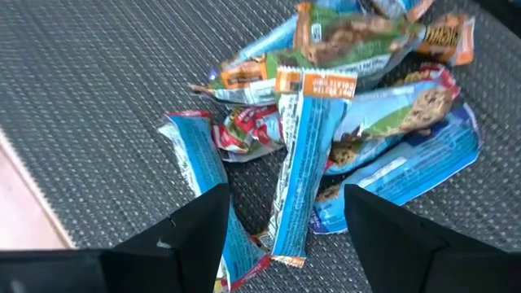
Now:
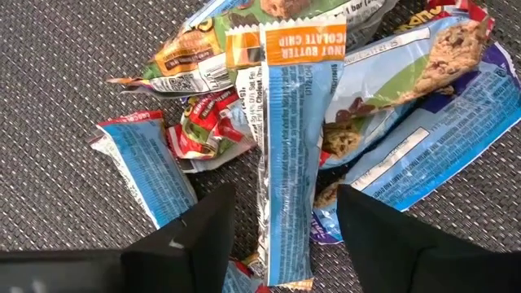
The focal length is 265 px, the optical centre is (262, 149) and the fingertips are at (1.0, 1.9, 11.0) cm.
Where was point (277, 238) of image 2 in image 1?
[287, 215]
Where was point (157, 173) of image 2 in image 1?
[204, 157]
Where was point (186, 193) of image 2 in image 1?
[222, 175]
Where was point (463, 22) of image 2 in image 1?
[438, 87]
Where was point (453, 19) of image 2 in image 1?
[432, 83]
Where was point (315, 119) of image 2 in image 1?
[327, 136]
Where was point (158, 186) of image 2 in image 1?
[204, 166]
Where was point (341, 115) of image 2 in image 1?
[345, 136]
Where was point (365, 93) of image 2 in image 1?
[364, 124]
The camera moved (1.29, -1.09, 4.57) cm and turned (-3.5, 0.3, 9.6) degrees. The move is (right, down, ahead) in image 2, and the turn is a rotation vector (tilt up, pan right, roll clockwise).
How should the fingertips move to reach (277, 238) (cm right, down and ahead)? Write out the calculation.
Same point in image 1: (287, 215)
Lens distortion: small
Corrected for the turn = (287, 215) rotated by (3.5, -0.3, -9.6) degrees = (294, 193)
Shift in y = 193 - 238 = -45 px
Pixels from centre = 193 - 149 = 44 px
Depth = (focal length × move down - pixels from centre × move ahead) / shift = (265 × (-1.09) - 44 × 4.57) / (-45) = (-288.85 - 201.08) / (-45) = -489.93 / (-45) = 10.9 cm
Right of the camera = (x - centre x) × depth / focal length = (277 - 262) × 10.9 / 265 = 0.6 cm
Down from the camera = (y - centre y) × depth / focal length = (238 - 149) × 10.9 / 265 = 3.7 cm
From the fingertips = (right, down, depth) - fingertips = (0.6, 3.7, 10.9) - (1.0, 1.9, 11.0) = (-0.4, 1.8, -0.1) cm
Between the fingers? maybe
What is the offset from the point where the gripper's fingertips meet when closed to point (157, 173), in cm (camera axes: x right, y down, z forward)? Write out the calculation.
Same point in image 1: (204, 157)
Lens distortion: small
Corrected for the turn = (204, 157) rotated by (3.5, -0.3, -9.6) degrees = (203, 151)
Shift in x = 203 - 157 = 46 px
Pixels from centre = 203 - 262 = -59 px
Depth = (focal length × move right - pixels from centre × move ahead) / shift = (265 × 1.29 - (-59) × 4.57) / 46 = (341.85 - (-269.63)) / 46 = 611.48 / 46 = 13.3 cm
Right of the camera = (x - centre x) × depth / focal length = (157 - 262) × 13.3 / 265 = -5.3 cm
Down from the camera = (y - centre y) × depth / focal length = (173 - 149) × 13.3 / 265 = 1.2 cm
From the fingertips = (right, down, depth) - fingertips = (-5.3, 1.2, 13.3) - (1.0, 1.9, 11.0) = (-6.3, -0.7, 2.3) cm
Between the fingers? no
